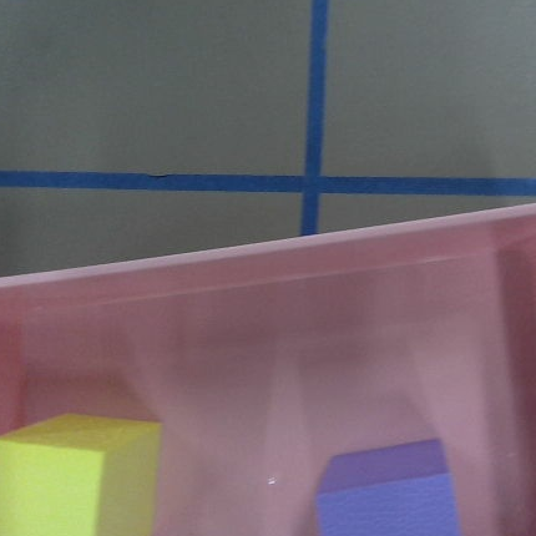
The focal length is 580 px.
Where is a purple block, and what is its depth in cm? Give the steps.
Position in the image: (392, 496)
Edge pixels: (318, 492), (453, 492)
Size in the image = 453 - 318 = 135 px
True size ≈ 6.0 cm
Distance = focal length · true size / size in the image = 580 · 6.0 / 135 = 25.8 cm
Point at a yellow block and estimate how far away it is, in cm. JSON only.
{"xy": [65, 481], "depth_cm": 26.8}
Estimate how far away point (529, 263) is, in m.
0.32
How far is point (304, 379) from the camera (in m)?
0.33
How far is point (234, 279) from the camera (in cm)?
31.4
